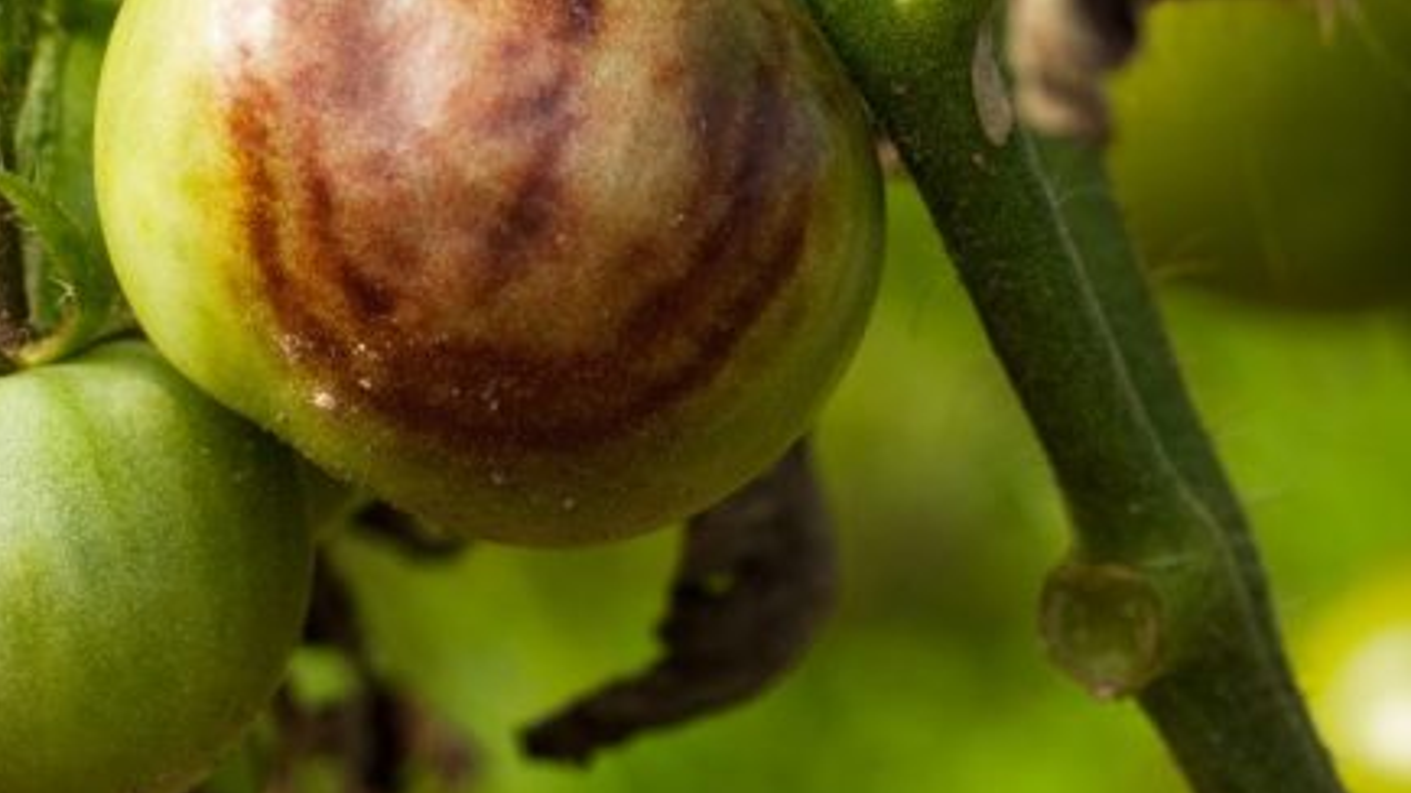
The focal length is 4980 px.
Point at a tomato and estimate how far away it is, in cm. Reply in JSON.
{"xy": [482, 193], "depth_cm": 43.1}
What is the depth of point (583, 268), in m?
0.433
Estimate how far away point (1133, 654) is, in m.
0.490
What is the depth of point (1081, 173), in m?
0.544
